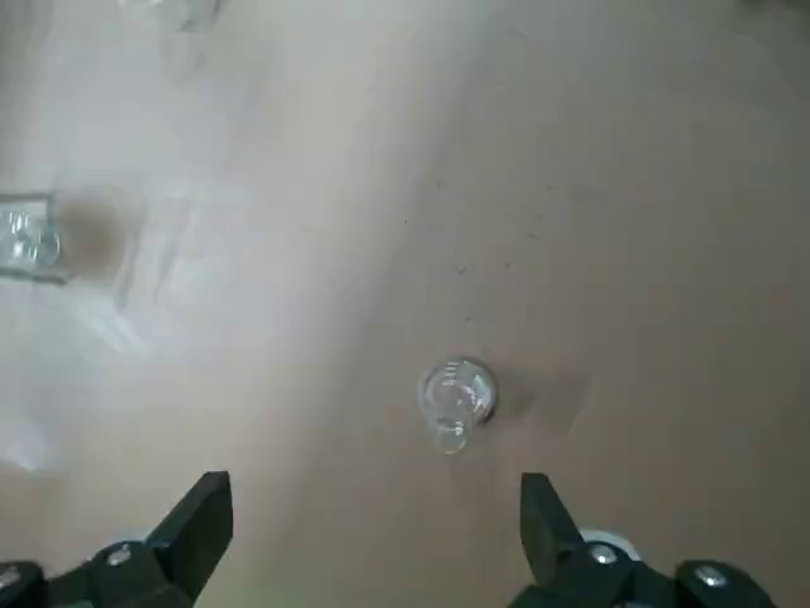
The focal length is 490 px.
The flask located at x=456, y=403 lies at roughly 57.7 cm from the camera.
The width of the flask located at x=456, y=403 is 10.2 cm.
